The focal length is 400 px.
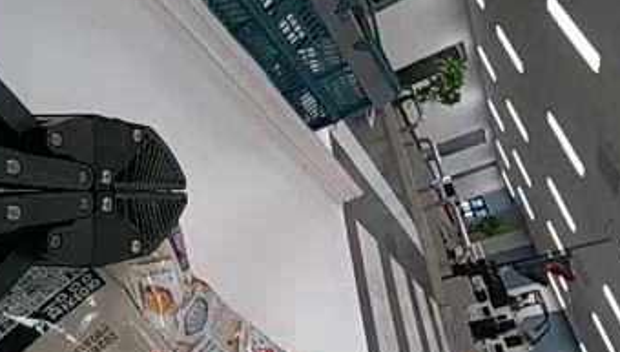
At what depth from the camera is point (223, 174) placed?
1.233 ft

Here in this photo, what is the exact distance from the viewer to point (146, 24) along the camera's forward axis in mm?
355

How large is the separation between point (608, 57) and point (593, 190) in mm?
2597

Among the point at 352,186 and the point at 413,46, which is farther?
the point at 413,46

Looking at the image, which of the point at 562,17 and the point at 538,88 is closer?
the point at 562,17

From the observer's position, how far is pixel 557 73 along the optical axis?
572.9cm

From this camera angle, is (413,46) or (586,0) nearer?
(586,0)

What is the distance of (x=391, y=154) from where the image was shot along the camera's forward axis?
7.09m

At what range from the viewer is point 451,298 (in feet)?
20.65

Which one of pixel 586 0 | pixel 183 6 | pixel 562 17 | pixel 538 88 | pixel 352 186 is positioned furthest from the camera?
pixel 538 88

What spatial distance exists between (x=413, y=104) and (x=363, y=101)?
955.8 centimetres

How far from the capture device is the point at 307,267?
0.47 m

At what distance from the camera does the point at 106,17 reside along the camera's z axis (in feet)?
1.04

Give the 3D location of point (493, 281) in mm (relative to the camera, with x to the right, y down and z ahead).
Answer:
(4238, 2454, 9071)

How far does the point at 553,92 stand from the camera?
6152mm

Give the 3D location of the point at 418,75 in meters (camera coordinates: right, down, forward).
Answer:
(2.667, -2.467, 9.827)

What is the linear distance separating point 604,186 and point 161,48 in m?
6.65

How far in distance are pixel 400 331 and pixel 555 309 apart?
11741mm

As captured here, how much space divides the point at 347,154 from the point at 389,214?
1.26 metres

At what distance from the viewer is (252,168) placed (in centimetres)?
43.3

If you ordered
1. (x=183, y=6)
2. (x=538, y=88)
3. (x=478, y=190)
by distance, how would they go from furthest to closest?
(x=478, y=190)
(x=538, y=88)
(x=183, y=6)

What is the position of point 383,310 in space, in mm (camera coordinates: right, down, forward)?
(631, 1157, 3354)

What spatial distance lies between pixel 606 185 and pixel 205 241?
21.077 feet
